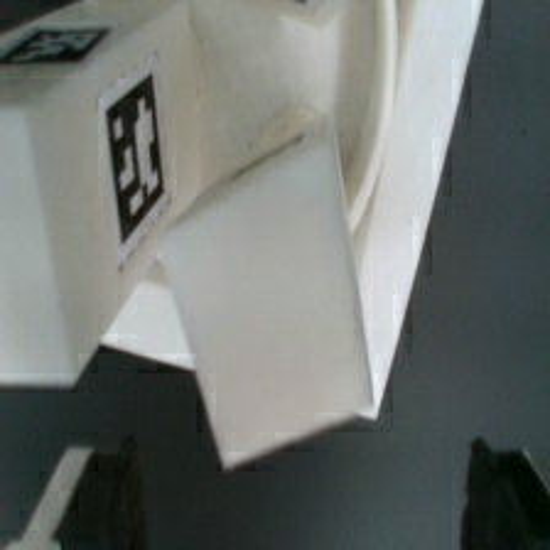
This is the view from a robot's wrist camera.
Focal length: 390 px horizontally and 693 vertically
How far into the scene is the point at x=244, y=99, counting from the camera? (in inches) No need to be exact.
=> 6 inches
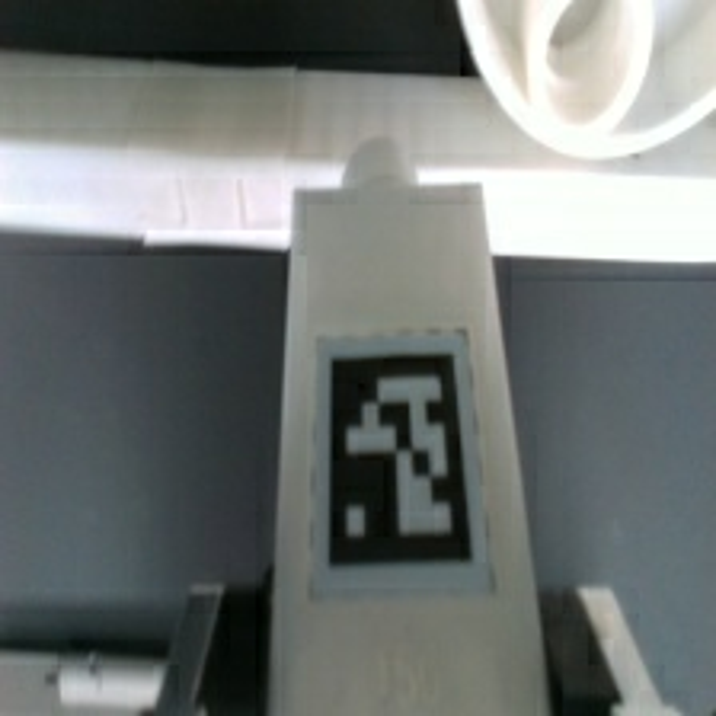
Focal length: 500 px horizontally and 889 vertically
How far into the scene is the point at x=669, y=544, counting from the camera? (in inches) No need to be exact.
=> 12 inches
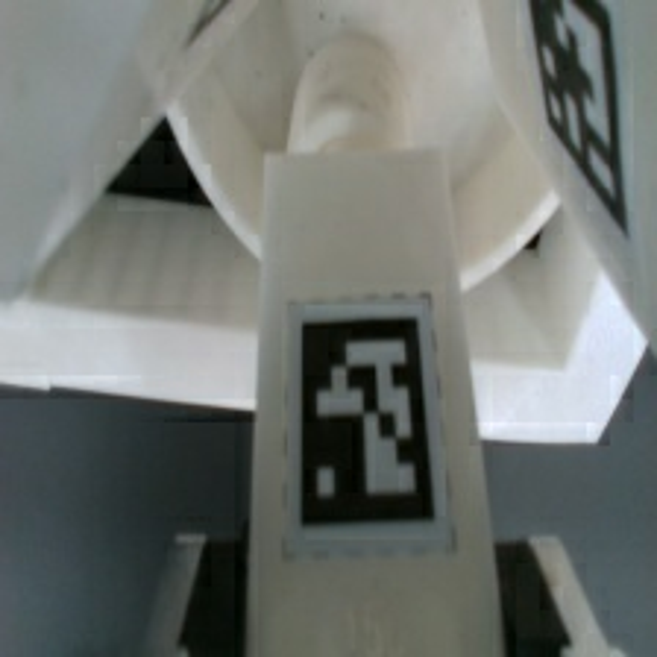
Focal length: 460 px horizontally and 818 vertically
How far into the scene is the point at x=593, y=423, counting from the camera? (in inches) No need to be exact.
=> 6 inches
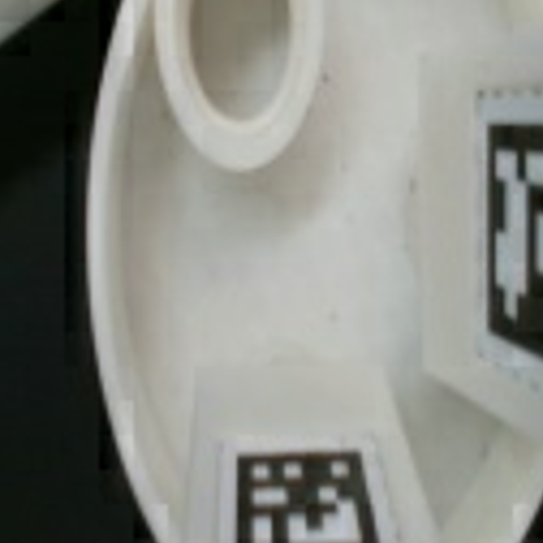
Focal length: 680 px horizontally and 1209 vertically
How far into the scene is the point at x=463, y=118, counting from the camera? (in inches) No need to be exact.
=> 5 inches
